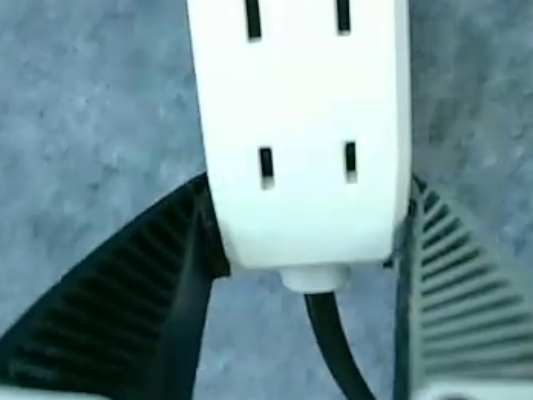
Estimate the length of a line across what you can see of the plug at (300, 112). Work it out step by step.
True span ≈ 3.3 cm
Edge pixels: (201, 120), (409, 105)
Span in pixels = √((409 - 201)² + (120 - 105)²) = 209 px
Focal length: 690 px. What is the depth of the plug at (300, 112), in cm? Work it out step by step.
Distance from the camera = focal length × true span / span in pixels = 690 × 3.3 / 209 = 10.9 cm
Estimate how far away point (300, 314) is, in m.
0.154
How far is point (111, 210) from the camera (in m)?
0.139
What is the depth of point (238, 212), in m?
0.115
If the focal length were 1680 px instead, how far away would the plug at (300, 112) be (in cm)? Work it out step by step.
Distance from the camera = focal length × true span / span in pixels = 1680 × 3.3 / 209 = 26.5 cm
